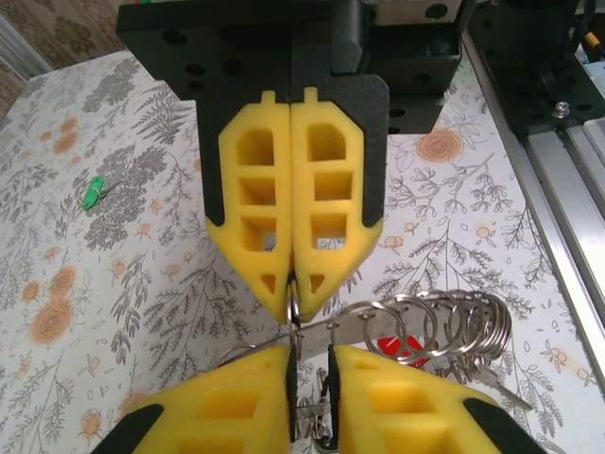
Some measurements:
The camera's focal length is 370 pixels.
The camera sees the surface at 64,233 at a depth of 41.3 centimetres.
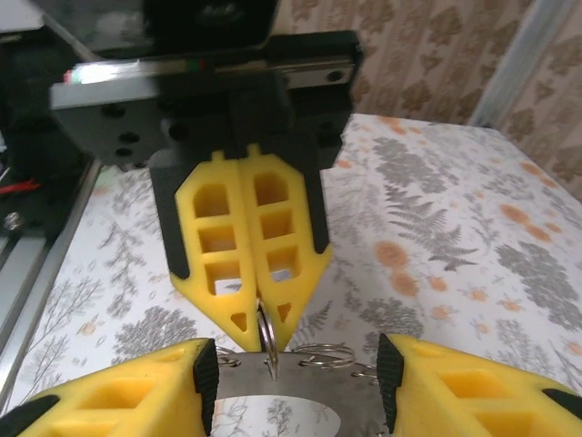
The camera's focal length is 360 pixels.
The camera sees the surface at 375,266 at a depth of 37.4 centimetres.
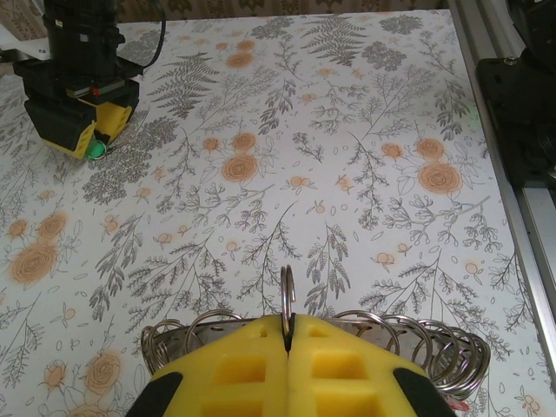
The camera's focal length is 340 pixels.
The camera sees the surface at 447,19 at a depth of 49.7 centimetres.
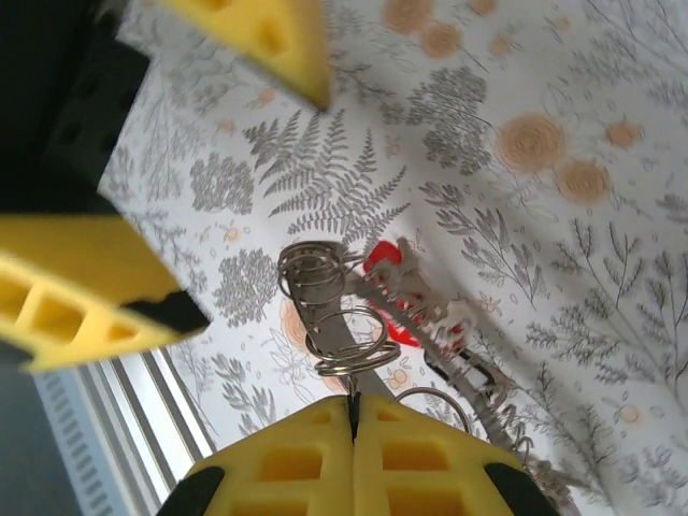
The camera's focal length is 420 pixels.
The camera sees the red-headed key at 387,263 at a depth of 29.2 centimetres.
